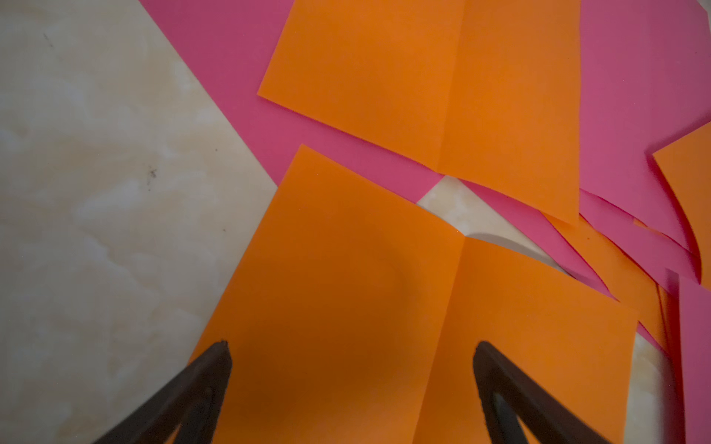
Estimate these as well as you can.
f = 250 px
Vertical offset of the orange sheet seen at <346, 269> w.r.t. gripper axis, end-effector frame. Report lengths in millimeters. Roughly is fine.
up: 16
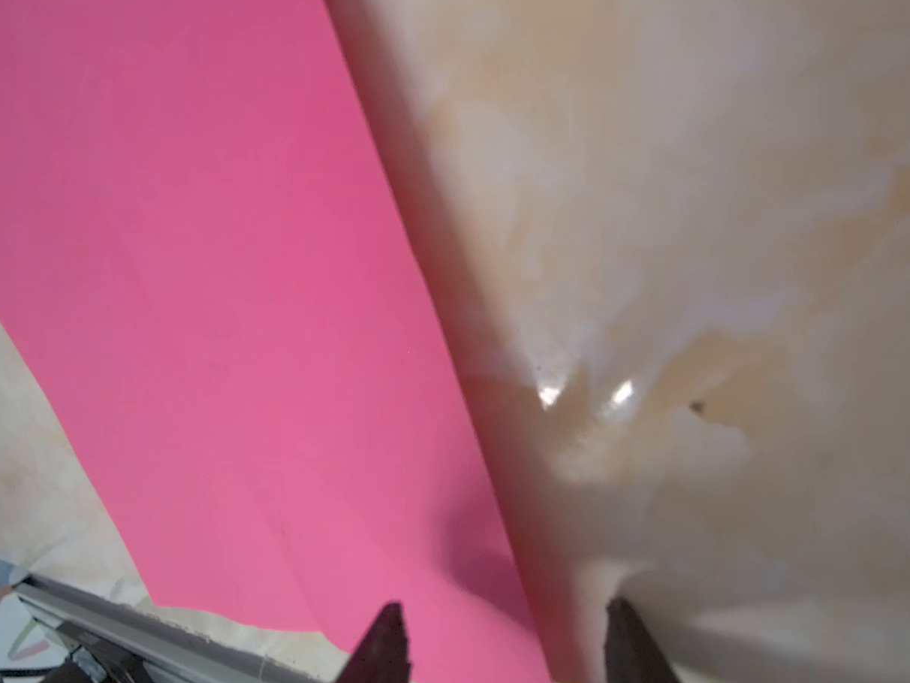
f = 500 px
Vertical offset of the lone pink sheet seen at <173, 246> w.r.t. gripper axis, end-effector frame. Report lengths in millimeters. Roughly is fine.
up: 58
